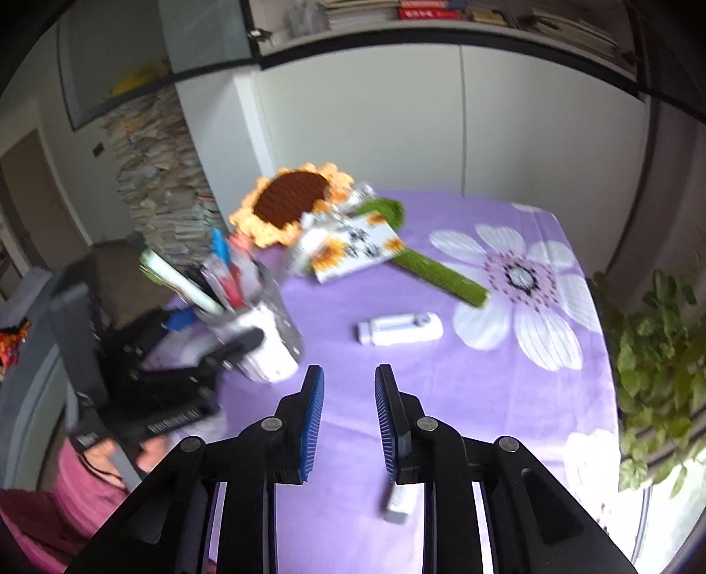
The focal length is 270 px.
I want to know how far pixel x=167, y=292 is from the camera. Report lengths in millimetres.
1257 mm
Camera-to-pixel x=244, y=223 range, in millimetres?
382 mm
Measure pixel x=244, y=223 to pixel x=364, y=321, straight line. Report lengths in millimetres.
247 mm
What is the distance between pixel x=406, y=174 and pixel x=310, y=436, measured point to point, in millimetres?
686 mm
